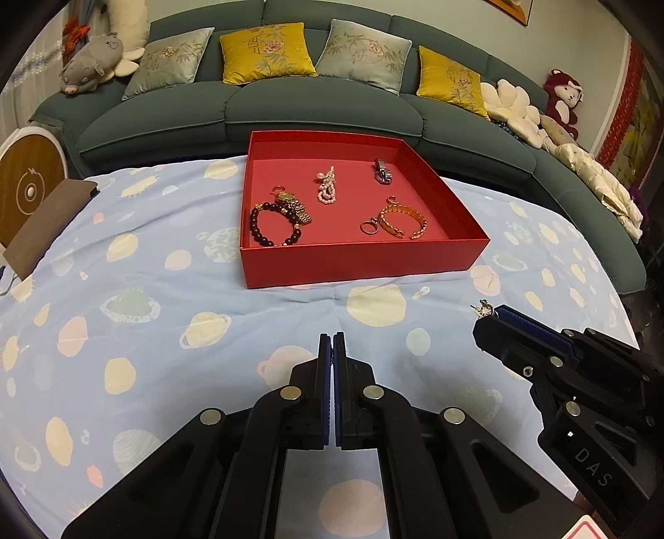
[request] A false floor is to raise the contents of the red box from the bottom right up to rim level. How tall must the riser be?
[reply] 4.7 centimeters
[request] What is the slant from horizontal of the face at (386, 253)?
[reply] 90 degrees
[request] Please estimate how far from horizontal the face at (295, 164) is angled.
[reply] 4 degrees
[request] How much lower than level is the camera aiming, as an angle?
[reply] 50 degrees
